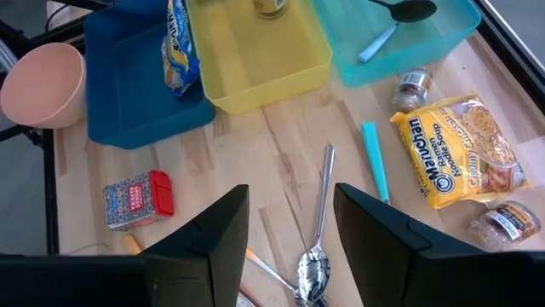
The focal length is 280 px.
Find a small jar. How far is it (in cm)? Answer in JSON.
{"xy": [509, 223], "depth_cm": 30.2}
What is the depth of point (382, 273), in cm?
7.5
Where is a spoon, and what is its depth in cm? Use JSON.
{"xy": [315, 267], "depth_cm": 34.2}
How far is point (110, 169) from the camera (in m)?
0.456
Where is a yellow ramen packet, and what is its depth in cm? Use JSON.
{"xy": [468, 169], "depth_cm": 32.2}
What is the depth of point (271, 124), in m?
0.431
